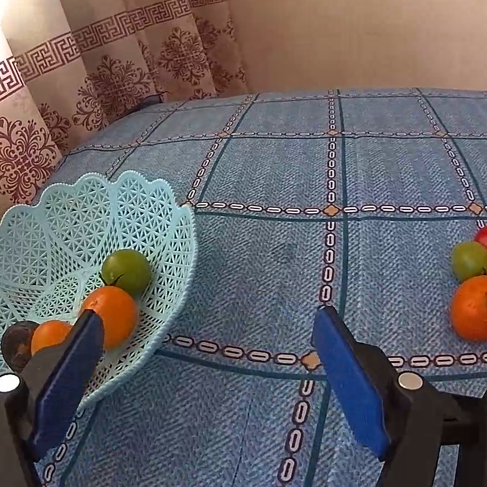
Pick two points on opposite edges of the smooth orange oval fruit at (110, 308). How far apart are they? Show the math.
Actual span ≈ 3.6 cm
Endpoints: (98, 287), (127, 338)
Span in the image = sqrt((127 - 98)^2 + (338 - 287)^2) = 59 px
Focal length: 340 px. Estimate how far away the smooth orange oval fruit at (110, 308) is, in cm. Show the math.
Depth = focal length * actual span / span in the image = 340 * 3.6 / 59 = 20.7 cm
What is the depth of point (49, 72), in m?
0.47
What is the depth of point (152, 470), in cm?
14.4
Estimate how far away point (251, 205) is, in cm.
28.8
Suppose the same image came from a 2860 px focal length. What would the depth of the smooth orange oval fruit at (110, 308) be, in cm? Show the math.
Depth = focal length * actual span / span in the image = 2860 * 3.6 / 59 = 174.5 cm
